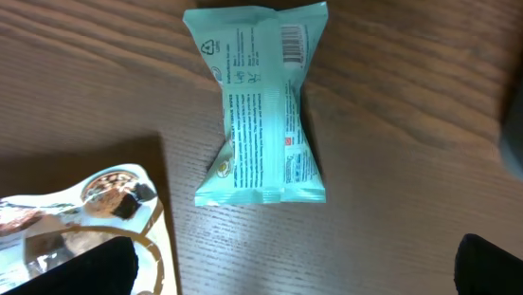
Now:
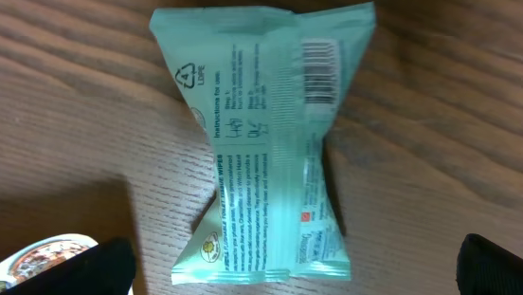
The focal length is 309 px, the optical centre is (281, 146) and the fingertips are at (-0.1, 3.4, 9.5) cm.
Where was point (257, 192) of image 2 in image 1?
[255, 119]
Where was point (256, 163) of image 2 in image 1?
[253, 99]
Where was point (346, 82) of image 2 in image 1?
[309, 50]
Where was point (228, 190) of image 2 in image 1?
[236, 118]
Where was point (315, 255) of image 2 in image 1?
[297, 176]
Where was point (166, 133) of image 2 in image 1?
[189, 99]
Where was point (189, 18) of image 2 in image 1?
[209, 15]
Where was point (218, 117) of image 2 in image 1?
[229, 70]
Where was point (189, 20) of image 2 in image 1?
[209, 16]
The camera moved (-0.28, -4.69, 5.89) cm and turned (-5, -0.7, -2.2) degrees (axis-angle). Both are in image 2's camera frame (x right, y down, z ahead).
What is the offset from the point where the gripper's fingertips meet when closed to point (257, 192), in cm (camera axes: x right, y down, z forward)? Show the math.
Match in image 1: (255, 119)
Lens distortion: small
Corrected for the turn = (255, 119) rotated by (5, 0.7, 2.2) degrees = (260, 91)
Disparity in y = 91 - 192 = -101 px
Pixels from centre = 91 - 146 = -55 px
Depth = (focal length * move down - pixels from centre * move ahead) / disparity = (309 * (-4.69) - (-55) * 5.89) / (-101) = (-1449.21 - (-323.95)) / (-101) = -1125.26 / (-101) = 11.1 cm
Right of the camera = (x - centre x) * depth / focal length = (257 - 281) * 11.1 / 309 = -0.9 cm
Down from the camera = (y - centre y) * depth / focal length = (192 - 146) * 11.1 / 309 = 1.7 cm
Offset = (right, down, depth) - fingertips = (-0.9, 1.7, 11.1) - (-0.1, 3.4, 9.5) = (-0.8, -1.7, 1.6) cm
Is that point where the fingertips would close? no
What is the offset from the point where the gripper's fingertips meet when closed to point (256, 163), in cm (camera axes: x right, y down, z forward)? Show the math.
Match in image 1: (253, 99)
Lens distortion: small
Corrected for the turn = (253, 99) rotated by (5, 0.7, 2.2) degrees = (259, 70)
Disparity in y = 70 - 163 = -93 px
Pixels from centre = 70 - 146 = -76 px
Depth = (focal length * move down - pixels from centre * move ahead) / disparity = (309 * (-4.69) - (-76) * 5.89) / (-93) = (-1449.21 - (-447.64)) / (-93) = -1001.57 / (-93) = 10.8 cm
Right of the camera = (x - centre x) * depth / focal length = (256 - 281) * 10.8 / 309 = -0.9 cm
Down from the camera = (y - centre y) * depth / focal length = (163 - 146) * 10.8 / 309 = 0.6 cm
Offset = (right, down, depth) - fingertips = (-0.9, 0.6, 10.8) - (-0.1, 3.4, 9.5) = (-0.8, -2.8, 1.3) cm
Is that point where the fingertips would close? no
